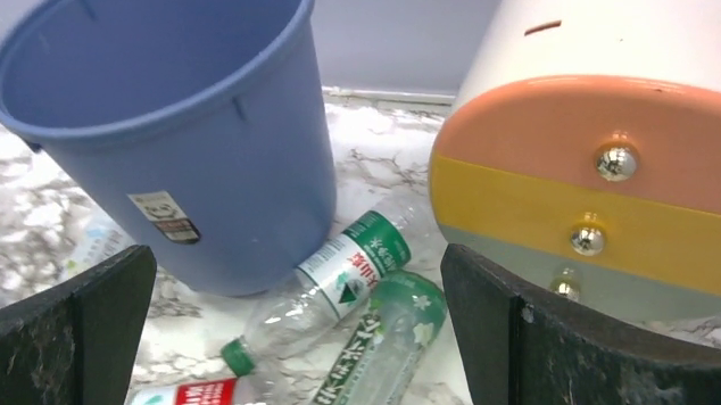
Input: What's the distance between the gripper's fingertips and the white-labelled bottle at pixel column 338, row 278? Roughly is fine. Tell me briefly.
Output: Approximately 0.29 m.
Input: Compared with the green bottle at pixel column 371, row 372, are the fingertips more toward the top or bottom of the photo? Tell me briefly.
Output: The fingertips are closer to the top edge than the green bottle at pixel column 371, row 372.
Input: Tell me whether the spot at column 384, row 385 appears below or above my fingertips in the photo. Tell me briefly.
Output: In the photo, the spot at column 384, row 385 is below the fingertips.
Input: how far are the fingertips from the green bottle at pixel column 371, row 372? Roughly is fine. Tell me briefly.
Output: Around 0.26 m, I'd say.
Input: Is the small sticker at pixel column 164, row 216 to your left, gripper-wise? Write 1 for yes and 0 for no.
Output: 1
